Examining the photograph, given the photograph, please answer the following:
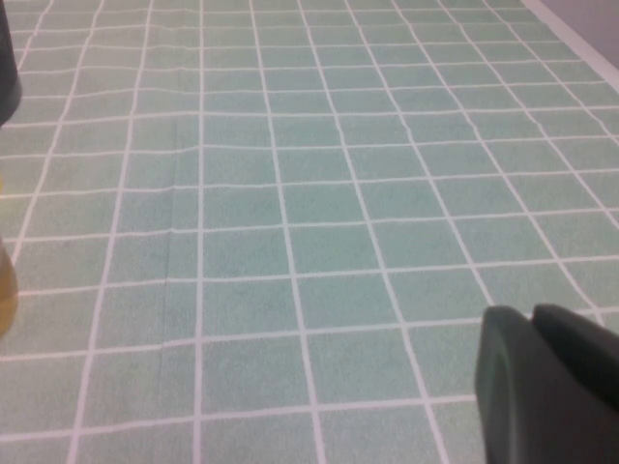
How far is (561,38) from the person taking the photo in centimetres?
57.1

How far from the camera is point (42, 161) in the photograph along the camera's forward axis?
14.37 inches

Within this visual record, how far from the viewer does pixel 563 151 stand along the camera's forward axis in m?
0.421

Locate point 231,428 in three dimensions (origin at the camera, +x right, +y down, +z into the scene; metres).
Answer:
(-0.031, 0.076, 0.242)

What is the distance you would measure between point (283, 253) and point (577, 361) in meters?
0.233

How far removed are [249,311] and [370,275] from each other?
69 millimetres

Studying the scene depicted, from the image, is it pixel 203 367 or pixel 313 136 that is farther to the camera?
pixel 313 136

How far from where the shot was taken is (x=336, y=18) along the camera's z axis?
565 millimetres

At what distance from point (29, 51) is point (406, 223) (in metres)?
0.337

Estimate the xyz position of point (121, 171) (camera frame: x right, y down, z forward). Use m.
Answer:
(-0.115, -0.045, 0.364)

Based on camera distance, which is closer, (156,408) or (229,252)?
(156,408)

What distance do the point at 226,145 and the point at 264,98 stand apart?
0.071 m

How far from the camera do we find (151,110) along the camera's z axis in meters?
0.419

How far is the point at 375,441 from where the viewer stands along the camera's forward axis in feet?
0.795

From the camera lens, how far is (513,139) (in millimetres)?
427

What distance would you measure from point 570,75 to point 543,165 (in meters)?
0.155

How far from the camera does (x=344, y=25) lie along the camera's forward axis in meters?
0.555

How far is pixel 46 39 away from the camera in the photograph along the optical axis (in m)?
0.489

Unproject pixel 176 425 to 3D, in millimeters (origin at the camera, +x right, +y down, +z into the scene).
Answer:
(-54, 74, 240)

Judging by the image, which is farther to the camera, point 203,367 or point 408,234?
point 408,234

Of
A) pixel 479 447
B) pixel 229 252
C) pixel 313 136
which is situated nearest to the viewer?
pixel 479 447

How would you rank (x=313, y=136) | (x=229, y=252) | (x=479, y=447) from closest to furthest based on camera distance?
1. (x=479, y=447)
2. (x=229, y=252)
3. (x=313, y=136)

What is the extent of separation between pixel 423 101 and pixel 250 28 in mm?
181
